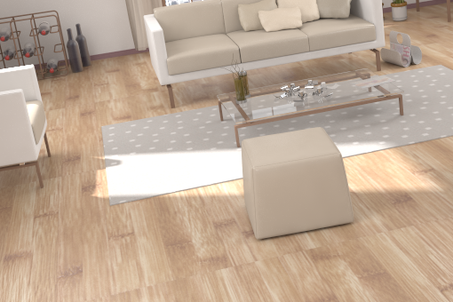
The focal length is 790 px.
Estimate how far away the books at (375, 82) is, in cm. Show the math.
Edge pixels: (356, 86), (389, 77)
Physical size ≈ 24.3 cm
Apparent size = √((389 − 356)² + (86 − 77)²) = 34 px
Depth = focal length × physical size / apparent size = 790 × 24.3 / 34 = 564.6 cm
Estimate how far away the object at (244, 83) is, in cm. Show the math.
Edge pixels: (241, 72), (244, 99)
Physical size ≈ 19.2 cm
Apparent size = √((244 − 241)² + (99 − 72)²) = 27 px
Depth = focal length × physical size / apparent size = 790 × 19.2 / 27 = 561.8 cm
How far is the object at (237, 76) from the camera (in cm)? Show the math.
Edge pixels: (233, 59), (246, 99)
Physical size ≈ 29.0 cm
Apparent size = √((246 − 233)² + (99 − 59)²) = 42 px
Depth = focal length × physical size / apparent size = 790 × 29.0 / 42 = 545.5 cm
